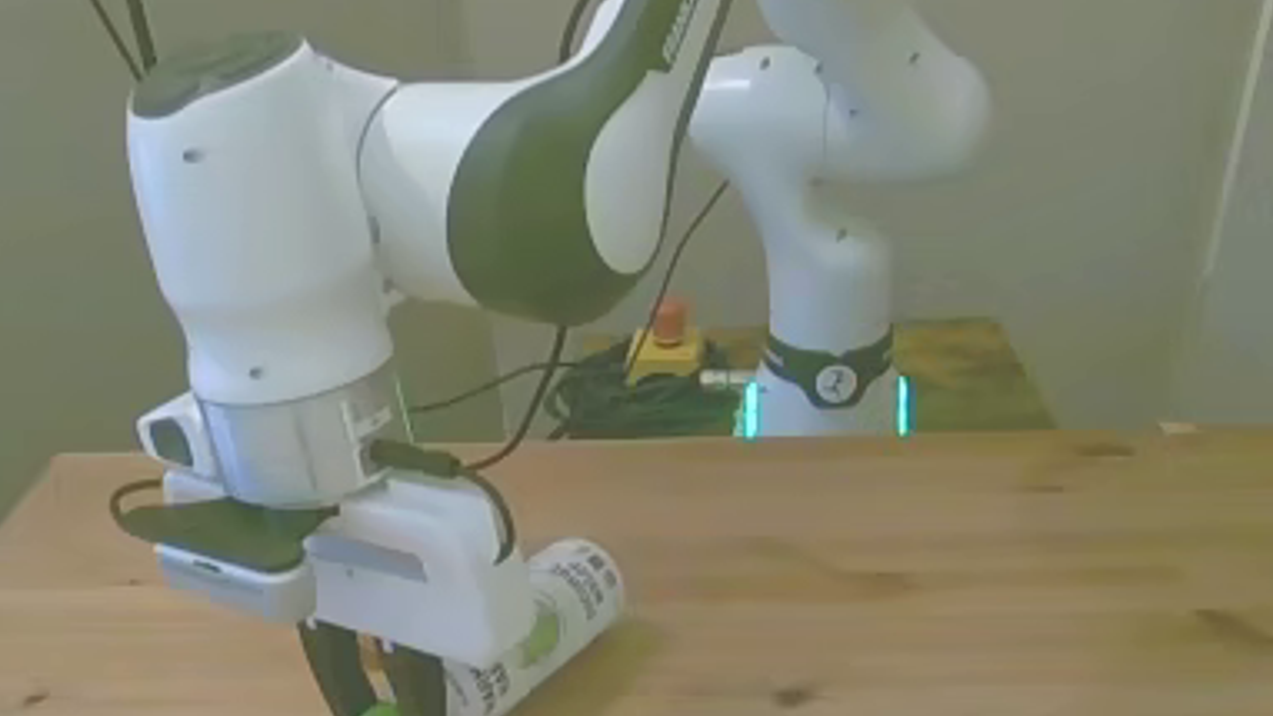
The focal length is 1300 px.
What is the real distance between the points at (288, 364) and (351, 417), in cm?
3.5
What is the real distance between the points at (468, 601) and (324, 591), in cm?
9.2
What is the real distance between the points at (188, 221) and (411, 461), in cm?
12.6
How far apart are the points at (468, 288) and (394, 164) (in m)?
0.06
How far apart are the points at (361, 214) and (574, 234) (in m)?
0.09
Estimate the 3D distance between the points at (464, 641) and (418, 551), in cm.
4.4
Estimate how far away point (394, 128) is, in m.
0.54
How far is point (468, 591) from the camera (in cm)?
53.9
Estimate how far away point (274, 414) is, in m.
0.53
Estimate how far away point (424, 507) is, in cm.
53.3
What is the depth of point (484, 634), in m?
0.55
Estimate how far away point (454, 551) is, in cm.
53.2
